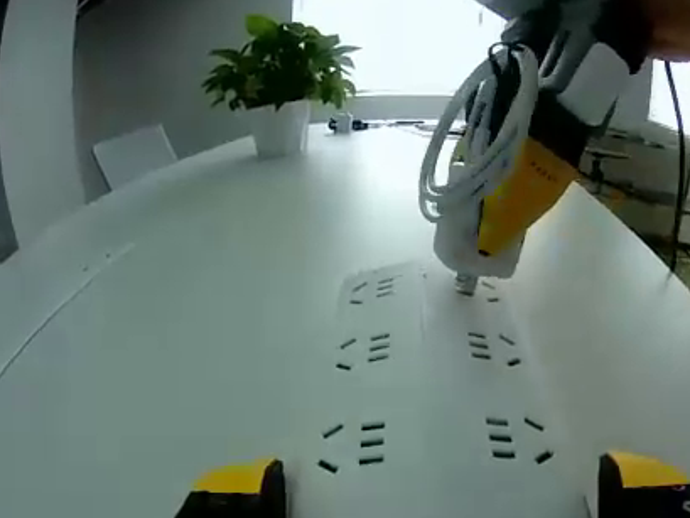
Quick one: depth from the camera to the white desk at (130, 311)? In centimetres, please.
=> 25.4
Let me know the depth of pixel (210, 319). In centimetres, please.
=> 22.9
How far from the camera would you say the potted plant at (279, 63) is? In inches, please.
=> 28.1
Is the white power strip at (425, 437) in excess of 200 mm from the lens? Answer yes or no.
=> no
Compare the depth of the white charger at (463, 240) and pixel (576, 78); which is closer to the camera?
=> pixel (576, 78)
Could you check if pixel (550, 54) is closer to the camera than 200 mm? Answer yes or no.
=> yes
